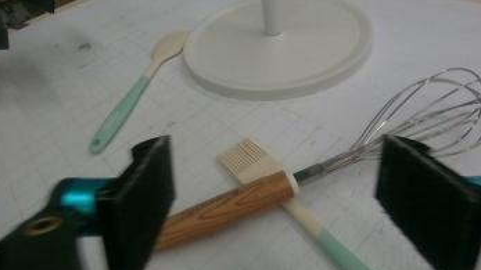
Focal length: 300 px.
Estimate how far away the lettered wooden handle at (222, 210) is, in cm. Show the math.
Real size ≈ 1.8 cm
Opposite edges: (217, 197), (229, 225)
Apparent size = sqrt((229 - 217)^2 + (225 - 197)^2) = 30 px
Distance = focal length * real size / apparent size = 300 * 1.8 / 30 = 18.0 cm
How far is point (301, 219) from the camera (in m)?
0.189
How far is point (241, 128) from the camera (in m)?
0.257
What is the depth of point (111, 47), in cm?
40.0
